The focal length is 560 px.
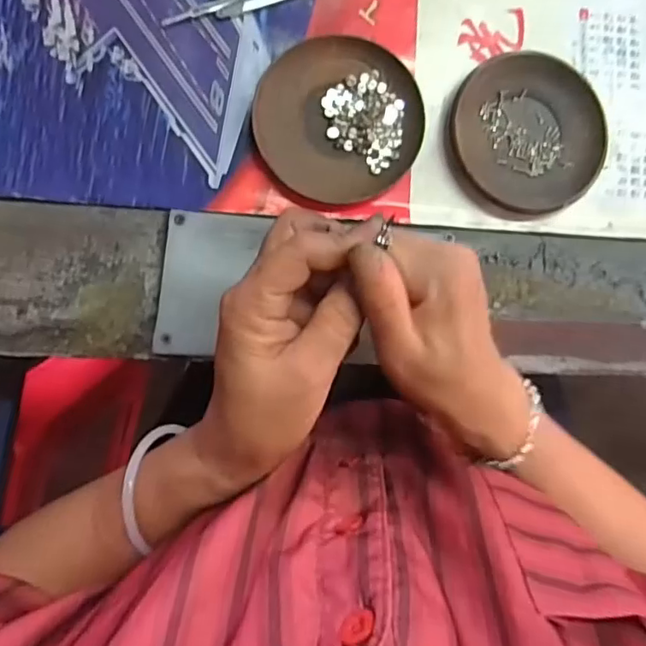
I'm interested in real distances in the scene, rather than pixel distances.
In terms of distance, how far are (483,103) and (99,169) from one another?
27.2 cm

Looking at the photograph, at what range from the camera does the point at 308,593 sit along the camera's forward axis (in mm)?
229

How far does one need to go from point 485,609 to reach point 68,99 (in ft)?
1.20

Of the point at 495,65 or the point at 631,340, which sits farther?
the point at 631,340

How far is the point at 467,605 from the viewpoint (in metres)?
0.25

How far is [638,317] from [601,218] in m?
0.08

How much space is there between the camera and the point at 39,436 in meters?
0.59

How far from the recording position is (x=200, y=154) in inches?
14.46

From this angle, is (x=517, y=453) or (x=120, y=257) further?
(x=120, y=257)

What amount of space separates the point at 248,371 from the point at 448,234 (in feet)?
0.66

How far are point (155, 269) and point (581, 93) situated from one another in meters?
0.33

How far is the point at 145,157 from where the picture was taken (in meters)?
0.36

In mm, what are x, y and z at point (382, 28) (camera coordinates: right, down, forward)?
(44, -216, 371)

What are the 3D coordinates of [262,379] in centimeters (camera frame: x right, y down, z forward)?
(-2.7, 2.1, 25.7)

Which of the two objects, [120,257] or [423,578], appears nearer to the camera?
[423,578]

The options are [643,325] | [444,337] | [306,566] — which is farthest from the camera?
[643,325]

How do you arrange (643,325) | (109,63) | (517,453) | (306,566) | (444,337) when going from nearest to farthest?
(306,566)
(444,337)
(517,453)
(109,63)
(643,325)

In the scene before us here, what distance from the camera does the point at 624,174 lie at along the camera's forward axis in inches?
15.91

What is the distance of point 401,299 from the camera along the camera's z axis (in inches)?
9.99

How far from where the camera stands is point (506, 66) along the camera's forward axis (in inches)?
14.62

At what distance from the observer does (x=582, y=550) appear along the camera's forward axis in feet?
0.87

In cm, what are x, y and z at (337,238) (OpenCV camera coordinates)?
(0.6, -4.1, 25.0)

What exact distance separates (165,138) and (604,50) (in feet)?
1.10
